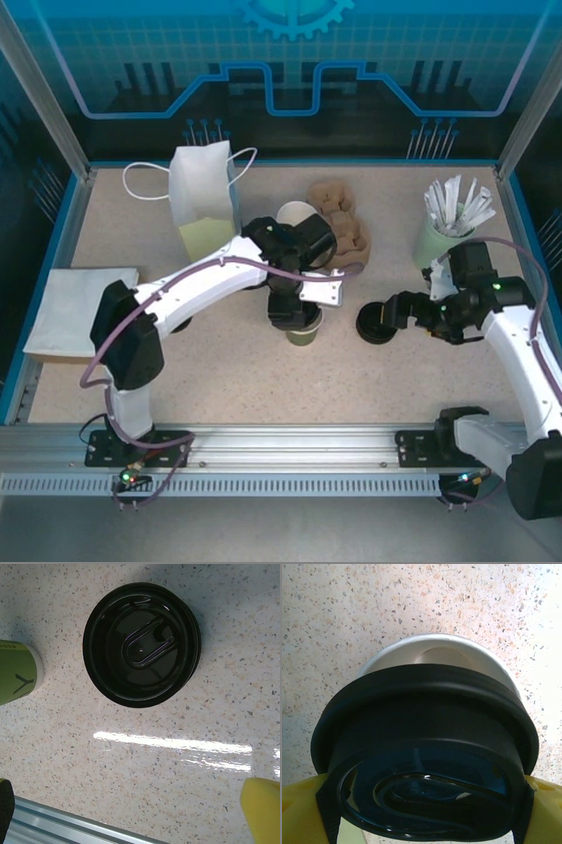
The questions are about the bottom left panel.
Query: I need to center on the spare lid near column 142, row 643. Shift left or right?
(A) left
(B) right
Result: B
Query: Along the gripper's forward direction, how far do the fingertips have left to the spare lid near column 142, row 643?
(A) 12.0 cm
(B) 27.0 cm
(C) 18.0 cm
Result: A
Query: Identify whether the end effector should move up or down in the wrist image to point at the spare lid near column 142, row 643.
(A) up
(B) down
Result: A
